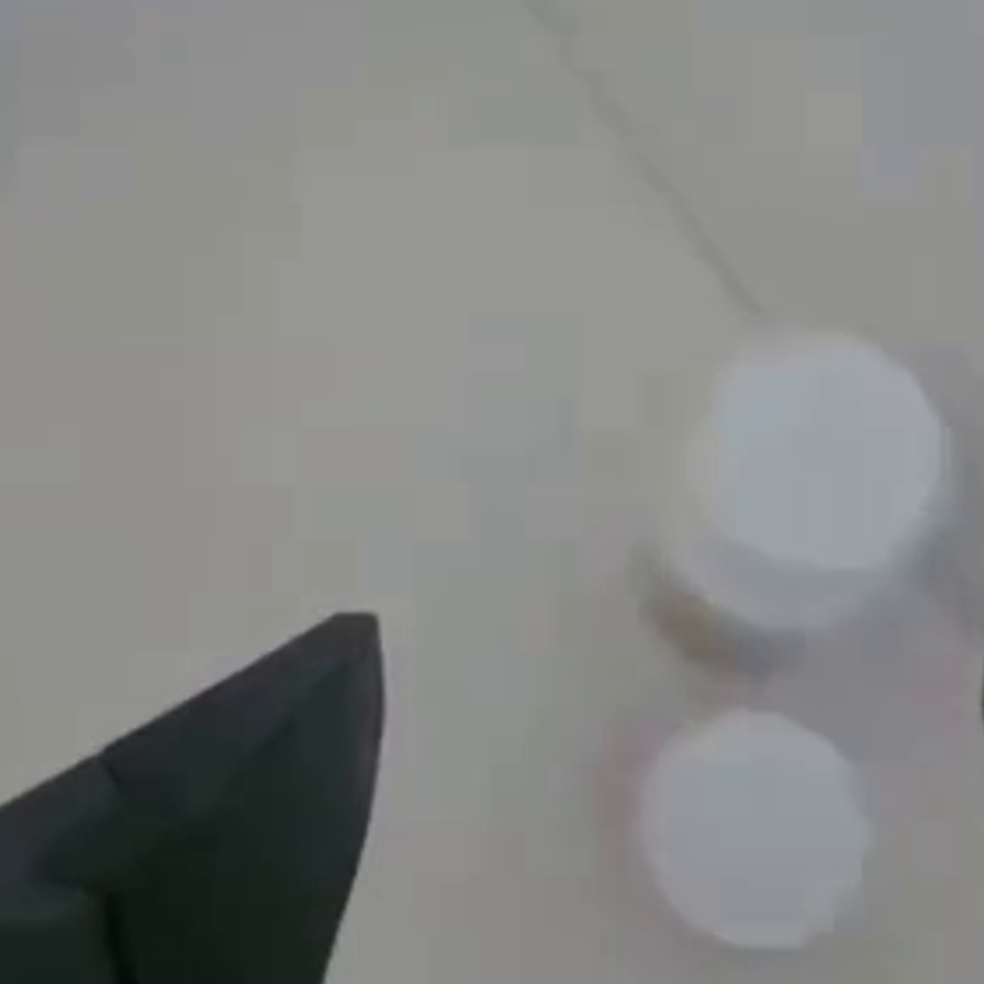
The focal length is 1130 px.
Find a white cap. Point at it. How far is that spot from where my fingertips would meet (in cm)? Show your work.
Where the fingertips would meet: at (692, 689), depth ≈ 10.9 cm
White cap: at (758, 831), depth ≈ 19.2 cm
Ahead = object depth - fingertip depth = 19.2 - 10.9 = 8.3 cm
Right of the fingertips ≈ 1.9 cm
Down from the fingertips ≈ 3.8 cm
Distance = √(ahead² + right² + down²) = √(8.3² + 1.9² + 3.8²) = 9.3 cm
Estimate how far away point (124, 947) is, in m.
0.058
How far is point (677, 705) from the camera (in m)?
0.269
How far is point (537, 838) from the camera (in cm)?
25.9
